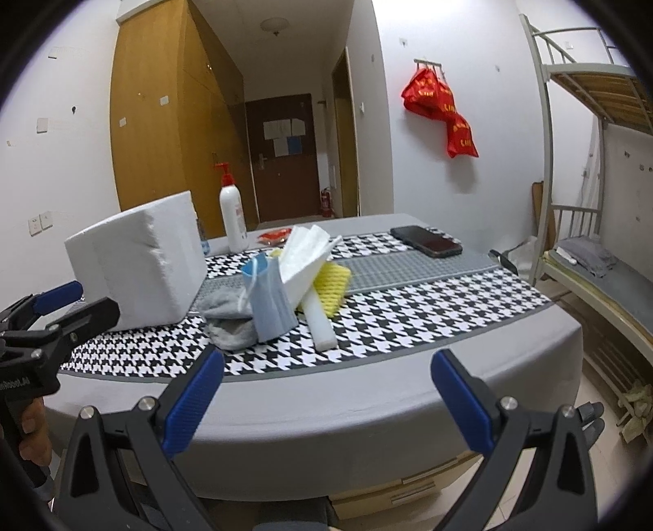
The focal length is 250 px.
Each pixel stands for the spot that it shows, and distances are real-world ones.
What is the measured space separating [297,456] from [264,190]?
4037 mm

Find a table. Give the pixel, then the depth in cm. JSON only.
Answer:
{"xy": [367, 409], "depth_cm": 17.5}

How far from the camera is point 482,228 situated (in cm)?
158.0

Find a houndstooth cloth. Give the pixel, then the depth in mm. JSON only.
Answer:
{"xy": [429, 311], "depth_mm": 281}

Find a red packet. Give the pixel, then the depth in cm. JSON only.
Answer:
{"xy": [274, 235], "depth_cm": 53.9}

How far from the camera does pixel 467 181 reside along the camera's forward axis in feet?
4.64

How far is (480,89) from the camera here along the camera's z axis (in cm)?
110.9

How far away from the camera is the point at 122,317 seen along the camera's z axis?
0.27 meters

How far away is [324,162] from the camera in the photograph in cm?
368.9

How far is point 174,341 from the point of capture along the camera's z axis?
0.26 m

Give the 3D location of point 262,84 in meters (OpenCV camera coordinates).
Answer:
(-1.014, -3.042, 2.973)

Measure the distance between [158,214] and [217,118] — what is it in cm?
235.1

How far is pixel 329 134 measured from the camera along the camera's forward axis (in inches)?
119.58

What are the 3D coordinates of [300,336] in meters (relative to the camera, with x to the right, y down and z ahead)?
(-0.029, 0.063, 0.265)

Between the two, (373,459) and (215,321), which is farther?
(215,321)

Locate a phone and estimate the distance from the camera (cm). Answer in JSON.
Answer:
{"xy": [427, 241], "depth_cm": 45.4}

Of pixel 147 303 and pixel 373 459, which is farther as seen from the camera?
pixel 147 303

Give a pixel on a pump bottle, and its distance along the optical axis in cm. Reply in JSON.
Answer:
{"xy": [233, 217], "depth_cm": 49.0}

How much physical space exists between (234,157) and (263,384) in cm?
303.5

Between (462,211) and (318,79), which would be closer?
(462,211)

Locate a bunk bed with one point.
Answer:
(592, 163)

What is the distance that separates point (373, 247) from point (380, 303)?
7.57 inches

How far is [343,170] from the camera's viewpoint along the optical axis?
9.076ft
